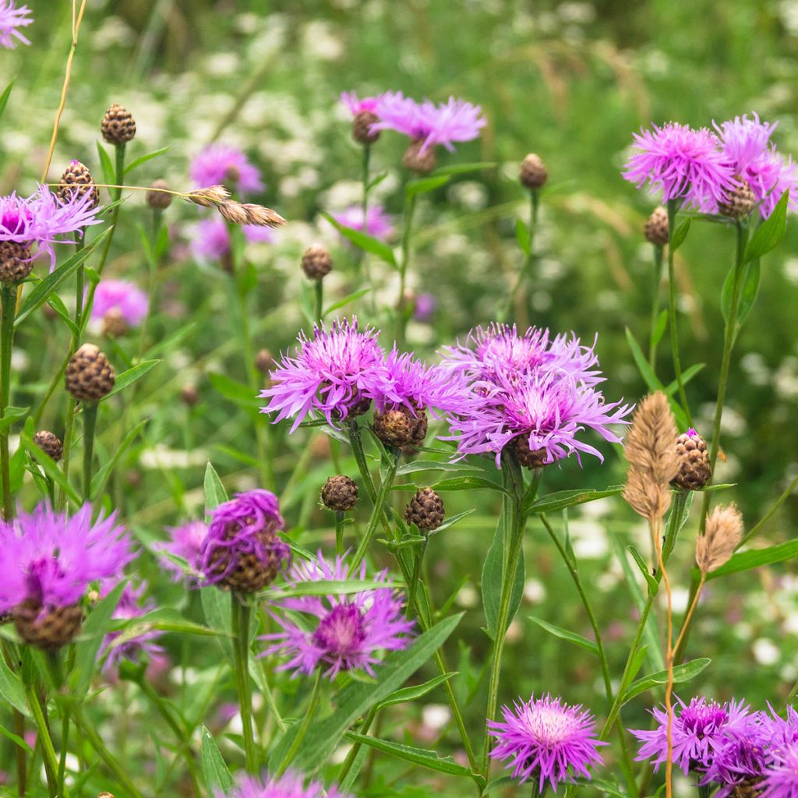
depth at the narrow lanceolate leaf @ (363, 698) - 35.6 cm
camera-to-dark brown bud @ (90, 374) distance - 40.5 cm
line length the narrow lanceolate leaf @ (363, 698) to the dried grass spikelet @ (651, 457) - 9.0 cm
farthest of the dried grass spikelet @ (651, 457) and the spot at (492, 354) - the spot at (492, 354)
